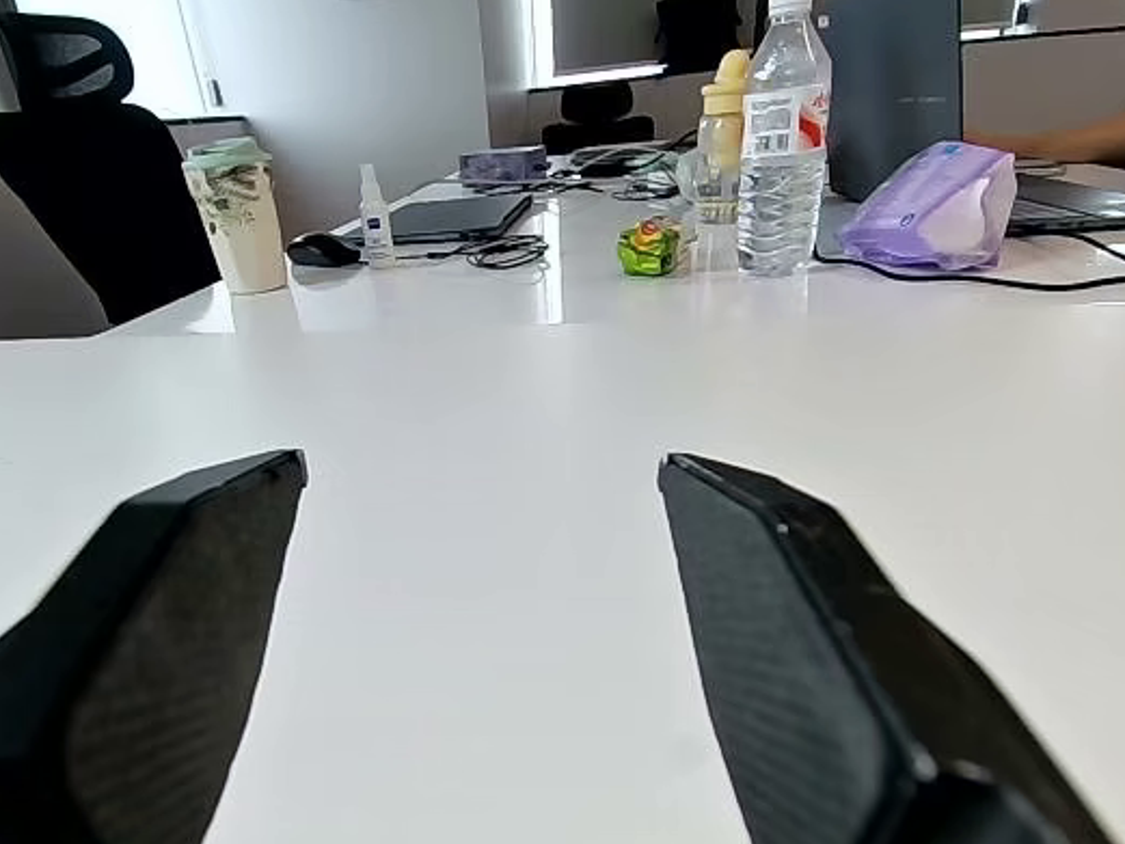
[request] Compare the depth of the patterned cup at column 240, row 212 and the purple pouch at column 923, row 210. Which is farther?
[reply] patterned cup
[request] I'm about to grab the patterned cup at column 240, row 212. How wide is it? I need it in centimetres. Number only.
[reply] 7.4
